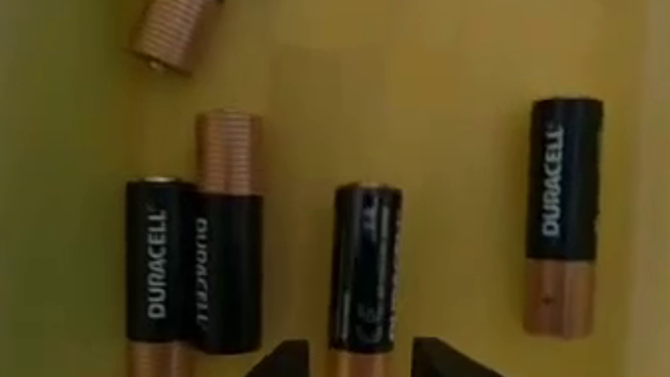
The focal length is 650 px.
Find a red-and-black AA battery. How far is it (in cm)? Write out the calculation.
Location: (367, 202)
Edge pixels: (331, 303), (393, 306)
Span in the image = sqrt((393 - 331)^2 + (306 - 303)^2) = 62 px
Real span: about 1.2 cm
Depth = focal length * real span / span in the image = 650 * 1.2 / 62 = 12.6 cm
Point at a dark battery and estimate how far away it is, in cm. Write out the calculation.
Location: (230, 192)
Edge pixels: (228, 110), (228, 354)
Span in the image = 354 - 110 = 244 px
Real span: about 4.8 cm
Depth = focal length * real span / span in the image = 650 * 4.8 / 244 = 12.8 cm
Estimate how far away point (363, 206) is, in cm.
12.6
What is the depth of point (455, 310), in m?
0.141
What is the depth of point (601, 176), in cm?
13.8
